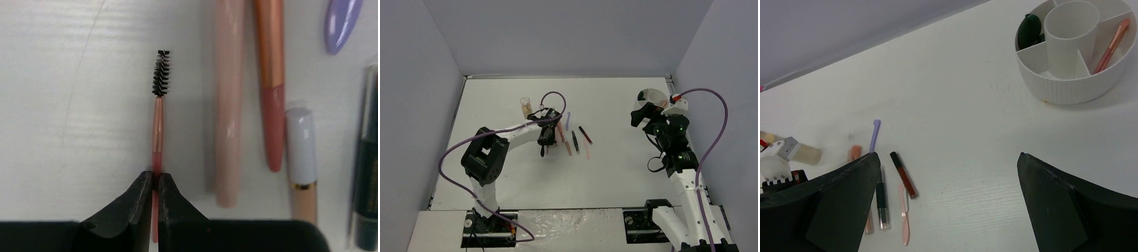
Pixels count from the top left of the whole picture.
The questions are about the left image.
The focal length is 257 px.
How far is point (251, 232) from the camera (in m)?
0.033
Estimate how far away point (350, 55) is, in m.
0.122
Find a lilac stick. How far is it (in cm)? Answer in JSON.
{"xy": [343, 14], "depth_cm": 11.3}
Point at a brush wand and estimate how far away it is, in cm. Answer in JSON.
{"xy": [157, 125], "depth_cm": 13.4}
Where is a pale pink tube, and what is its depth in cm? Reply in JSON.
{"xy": [229, 86], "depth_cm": 12.4}
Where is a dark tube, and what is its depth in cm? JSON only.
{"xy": [366, 184], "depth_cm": 13.9}
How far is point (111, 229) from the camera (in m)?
0.068
